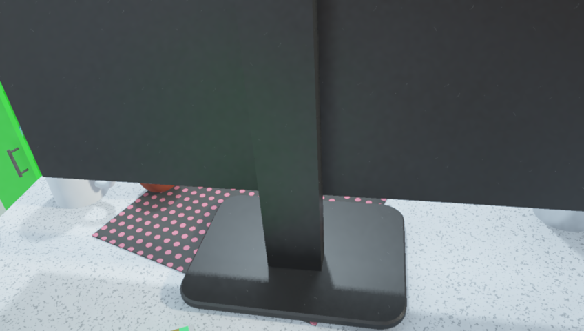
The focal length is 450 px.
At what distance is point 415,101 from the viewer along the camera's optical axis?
0.364 m

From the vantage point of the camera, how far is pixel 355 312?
0.410 meters

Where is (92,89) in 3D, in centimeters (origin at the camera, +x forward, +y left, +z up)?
(41.5, 18.2, 6.9)

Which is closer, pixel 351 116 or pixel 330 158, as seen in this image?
pixel 351 116

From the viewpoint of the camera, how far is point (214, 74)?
38.3cm

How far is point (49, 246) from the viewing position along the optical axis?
1.730 ft

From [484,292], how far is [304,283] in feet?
0.567

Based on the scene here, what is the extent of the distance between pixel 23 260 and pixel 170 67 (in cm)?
30.0

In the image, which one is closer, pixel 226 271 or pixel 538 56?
pixel 538 56

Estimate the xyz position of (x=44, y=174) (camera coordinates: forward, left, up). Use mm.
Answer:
(487, 265, -10)

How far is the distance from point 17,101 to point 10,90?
11 mm

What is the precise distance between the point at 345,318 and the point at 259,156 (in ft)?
0.536

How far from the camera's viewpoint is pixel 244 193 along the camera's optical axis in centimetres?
58.6

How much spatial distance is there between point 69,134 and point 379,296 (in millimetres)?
338

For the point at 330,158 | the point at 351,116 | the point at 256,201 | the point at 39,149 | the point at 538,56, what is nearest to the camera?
the point at 538,56

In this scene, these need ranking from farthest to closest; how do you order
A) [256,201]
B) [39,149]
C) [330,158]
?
[256,201] → [39,149] → [330,158]

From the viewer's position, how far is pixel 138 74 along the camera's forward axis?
1.301 feet

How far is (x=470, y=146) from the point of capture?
1.238ft

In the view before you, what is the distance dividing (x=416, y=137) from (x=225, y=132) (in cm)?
16.8

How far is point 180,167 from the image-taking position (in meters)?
0.447

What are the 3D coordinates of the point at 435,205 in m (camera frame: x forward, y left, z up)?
(0.547, -0.173, -0.048)

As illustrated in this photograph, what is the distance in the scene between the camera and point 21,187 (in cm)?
158.6

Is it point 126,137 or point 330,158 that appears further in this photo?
point 126,137
